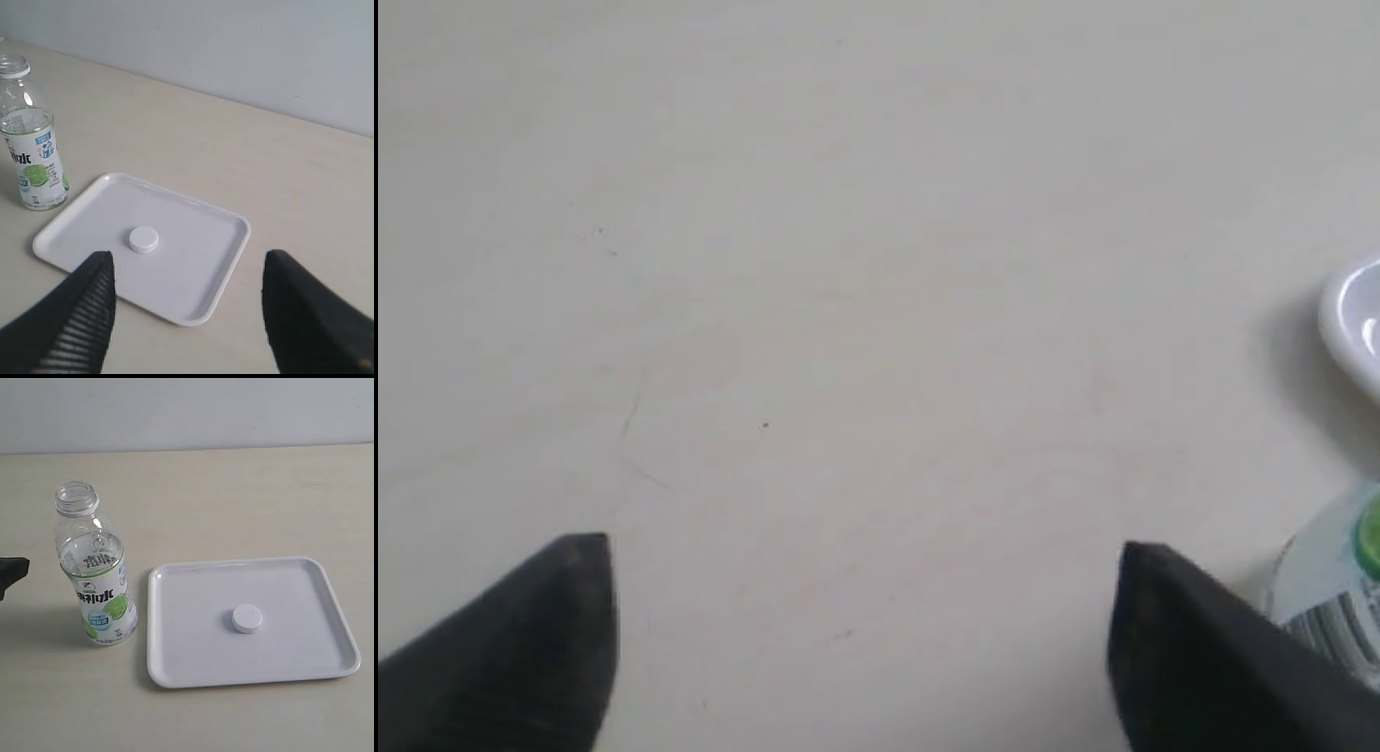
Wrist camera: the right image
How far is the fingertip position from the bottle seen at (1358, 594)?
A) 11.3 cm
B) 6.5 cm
A
